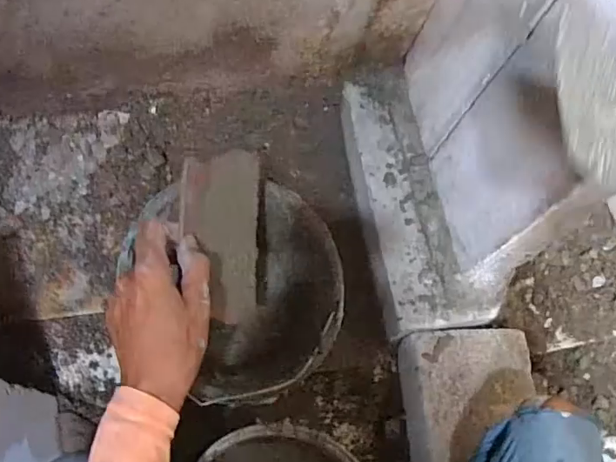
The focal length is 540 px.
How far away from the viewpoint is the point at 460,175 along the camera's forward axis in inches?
29.05

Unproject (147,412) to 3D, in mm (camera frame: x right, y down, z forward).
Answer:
(-124, 129, 370)

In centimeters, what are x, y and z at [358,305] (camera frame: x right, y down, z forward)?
(7.6, 11.5, 82.3)

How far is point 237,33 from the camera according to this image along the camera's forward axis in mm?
791

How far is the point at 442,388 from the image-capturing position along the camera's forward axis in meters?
0.705

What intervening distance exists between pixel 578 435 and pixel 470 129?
0.425 metres

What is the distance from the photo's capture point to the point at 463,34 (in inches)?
27.99

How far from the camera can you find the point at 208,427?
752 millimetres

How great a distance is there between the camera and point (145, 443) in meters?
0.361

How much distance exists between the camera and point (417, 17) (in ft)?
2.657

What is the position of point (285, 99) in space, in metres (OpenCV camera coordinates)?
(-0.046, -0.231, 0.938)

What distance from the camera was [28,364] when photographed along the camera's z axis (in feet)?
2.338

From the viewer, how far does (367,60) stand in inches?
35.77
